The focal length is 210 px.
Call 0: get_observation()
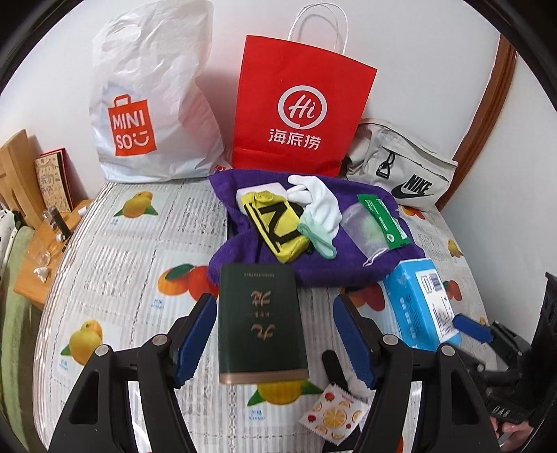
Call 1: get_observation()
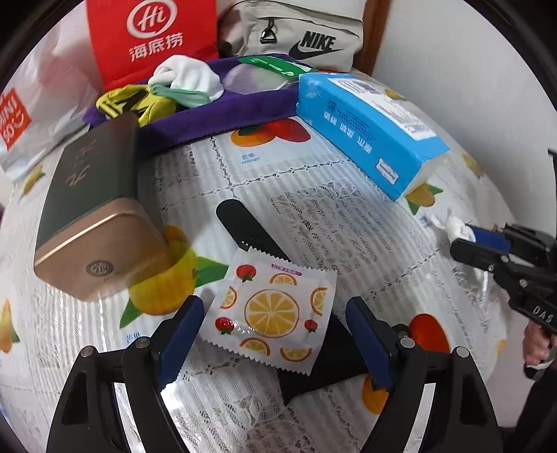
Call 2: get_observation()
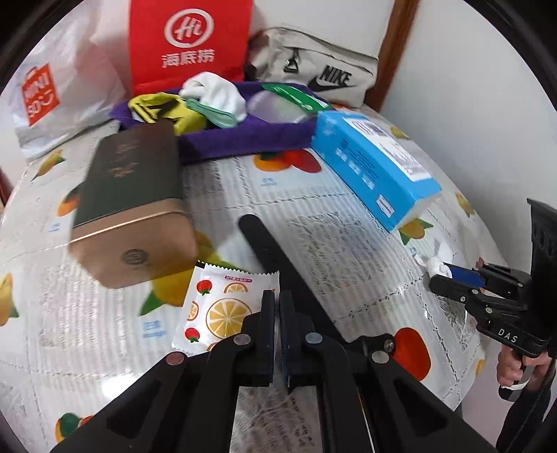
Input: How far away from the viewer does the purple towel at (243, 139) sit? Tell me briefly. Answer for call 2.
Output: 0.211 m from the camera.
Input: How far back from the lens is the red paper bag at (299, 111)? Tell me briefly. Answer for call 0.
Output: It's about 0.321 m away.
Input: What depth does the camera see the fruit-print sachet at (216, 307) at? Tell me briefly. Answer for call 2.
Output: Approximately 0.129 m.
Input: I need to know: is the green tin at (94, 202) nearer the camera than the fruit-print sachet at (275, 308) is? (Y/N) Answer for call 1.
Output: Y
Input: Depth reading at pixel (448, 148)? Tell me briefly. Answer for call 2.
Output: 0.433 m, roughly.
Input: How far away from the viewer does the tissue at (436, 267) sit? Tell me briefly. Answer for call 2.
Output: 0.159 m or so.
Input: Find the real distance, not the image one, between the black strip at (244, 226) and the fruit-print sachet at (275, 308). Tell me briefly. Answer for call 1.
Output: 0.060 m or so.
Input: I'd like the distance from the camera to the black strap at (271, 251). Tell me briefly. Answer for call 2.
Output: The black strap at (271, 251) sits about 0.165 m away.
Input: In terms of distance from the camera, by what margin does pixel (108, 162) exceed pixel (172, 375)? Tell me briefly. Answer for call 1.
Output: About 0.023 m.
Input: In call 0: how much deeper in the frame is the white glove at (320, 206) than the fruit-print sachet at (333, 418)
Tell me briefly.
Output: The white glove at (320, 206) sits 0.152 m further back.
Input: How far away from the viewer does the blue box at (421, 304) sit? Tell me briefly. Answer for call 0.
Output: Roughly 0.234 m.
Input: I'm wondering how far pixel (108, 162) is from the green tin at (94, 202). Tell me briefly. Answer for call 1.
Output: approx 0.030 m
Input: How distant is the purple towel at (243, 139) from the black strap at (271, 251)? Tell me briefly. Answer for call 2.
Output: Around 0.131 m.
